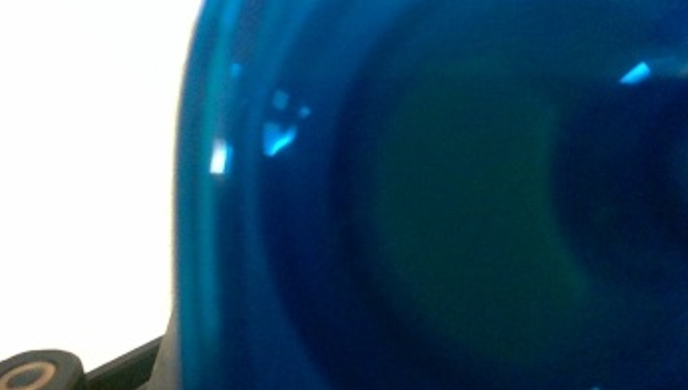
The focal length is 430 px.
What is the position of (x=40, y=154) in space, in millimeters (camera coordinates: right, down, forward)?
(-143, -19, 207)

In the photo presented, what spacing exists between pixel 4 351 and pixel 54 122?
0.10m

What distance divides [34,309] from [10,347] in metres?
0.02

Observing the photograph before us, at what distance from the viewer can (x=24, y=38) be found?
22.2 centimetres

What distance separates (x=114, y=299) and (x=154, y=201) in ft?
0.15

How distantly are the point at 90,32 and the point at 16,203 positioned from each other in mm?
90

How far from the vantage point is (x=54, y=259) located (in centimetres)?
19.5

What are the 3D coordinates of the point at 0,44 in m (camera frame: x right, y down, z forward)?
(-0.173, -0.076, 0.222)

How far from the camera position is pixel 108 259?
7.58 inches

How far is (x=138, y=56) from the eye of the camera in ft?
0.70

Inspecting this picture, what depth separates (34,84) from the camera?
21.5 centimetres

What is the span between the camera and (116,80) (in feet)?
0.70

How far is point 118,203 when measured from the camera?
19.8 centimetres

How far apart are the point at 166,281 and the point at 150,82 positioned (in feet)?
0.31

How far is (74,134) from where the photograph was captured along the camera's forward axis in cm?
20.8

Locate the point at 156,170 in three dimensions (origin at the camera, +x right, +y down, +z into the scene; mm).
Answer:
(-86, -11, 200)

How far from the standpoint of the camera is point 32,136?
0.687 feet

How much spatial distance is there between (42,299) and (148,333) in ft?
0.17
